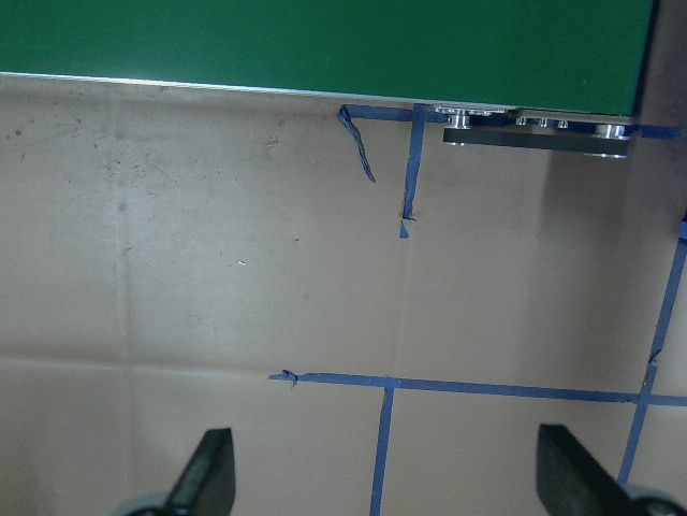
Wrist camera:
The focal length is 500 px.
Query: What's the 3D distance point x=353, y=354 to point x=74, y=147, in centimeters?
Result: 29.8
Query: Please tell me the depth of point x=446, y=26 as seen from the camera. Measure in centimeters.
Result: 32.2
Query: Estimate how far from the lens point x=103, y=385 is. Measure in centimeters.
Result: 47.2
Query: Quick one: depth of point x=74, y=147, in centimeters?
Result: 41.4
